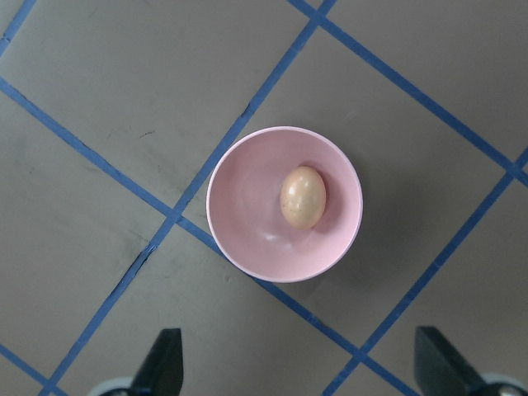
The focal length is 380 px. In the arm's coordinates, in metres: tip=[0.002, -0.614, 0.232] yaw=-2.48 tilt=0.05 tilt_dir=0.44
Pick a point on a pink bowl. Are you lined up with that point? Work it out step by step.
Pink bowl: at (253, 235)
Spot straight below the gripper: (289, 236)
Gap right in the image ~ -0.035 m
Gap up in the image ~ 0.003 m
Image right, in the arm's axes = (cos(yaw), sin(yaw)) = (cos(-2.48), sin(-2.48)) = (-0.789, -0.614)
Image up, in the arm's axes = (-sin(yaw), cos(yaw)) = (0.614, -0.789)
Move = gap right * image right + gap up * image up = -0.035 * (-0.789, -0.614) + 0.003 * (0.614, -0.789) = (0.029, 0.019) m
Goal = tip + move = (0.002, -0.614) + (0.029, 0.019) = (0.031, -0.595) m
Length of the move = sqrt(0.029**2 + 0.019**2) = 0.035 m
Lined up (within 0.02 m)? 0.035 >= 0.02, so no
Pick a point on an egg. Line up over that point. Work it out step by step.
Egg: at (303, 191)
Spot straight below the gripper: (289, 236)
Gap right in the image ~ 0.014 m
Gap up in the image ~ 0.045 m
Image right, in the arm's axes = (cos(yaw), sin(yaw)) = (cos(-2.48), sin(-2.48)) = (-0.789, -0.614)
Image up, in the arm's axes = (-sin(yaw), cos(yaw)) = (0.614, -0.789)
Move = gap right * image right + gap up * image up = 0.014 * (-0.789, -0.614) + 0.045 * (0.614, -0.789) = (0.017, -0.044) m
Goal = tip + move = (0.002, -0.614) + (0.017, -0.044) = (0.019, -0.658) m
Length of the move = sqrt(0.017**2 + (-0.044)**2) = 0.047 m
Already lined up (within 0.02 m)? 0.047 >= 0.02, so no
